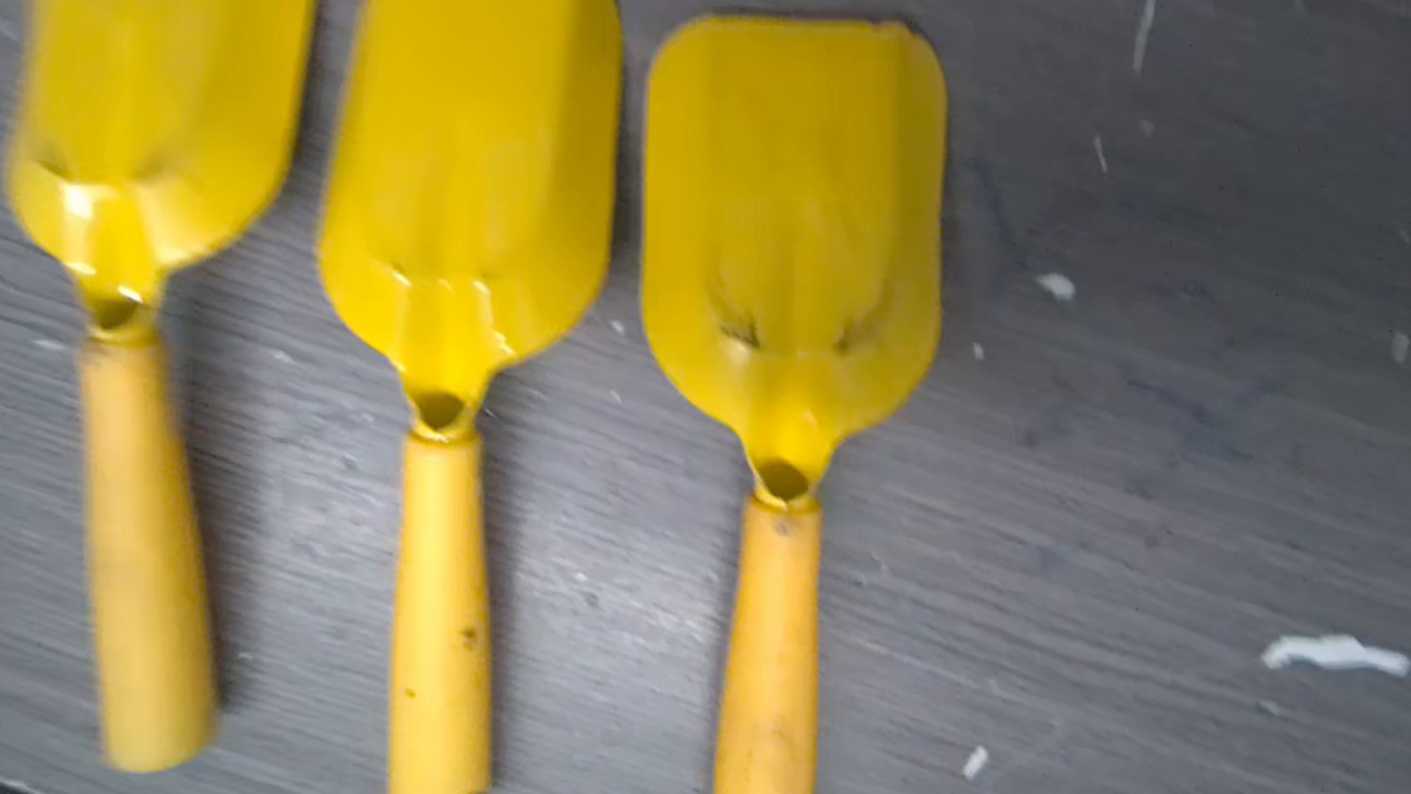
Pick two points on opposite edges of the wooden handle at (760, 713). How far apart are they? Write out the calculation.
Actual size: about 2.2 cm
Endpoints: (721, 711), (818, 718)
Apparent size = sqrt((818 - 721)^2 + (718 - 711)^2) = 97 px
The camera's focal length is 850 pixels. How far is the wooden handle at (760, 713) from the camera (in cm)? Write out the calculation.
Distance from the camera = focal length * actual size / apparent size = 850 * 2.2 / 97 = 19.3 cm
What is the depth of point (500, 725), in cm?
22.4
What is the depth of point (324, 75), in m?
0.21
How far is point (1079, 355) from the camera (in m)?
0.20
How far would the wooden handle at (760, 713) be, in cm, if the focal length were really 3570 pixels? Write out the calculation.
Distance from the camera = focal length * actual size / apparent size = 3570 * 2.2 / 97 = 81.0 cm
